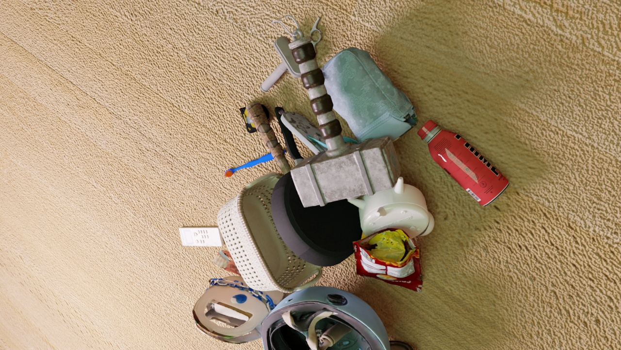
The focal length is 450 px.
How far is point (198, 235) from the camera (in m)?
1.16
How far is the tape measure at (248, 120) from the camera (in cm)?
97.9
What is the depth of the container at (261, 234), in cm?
96.0
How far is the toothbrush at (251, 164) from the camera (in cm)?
102.4
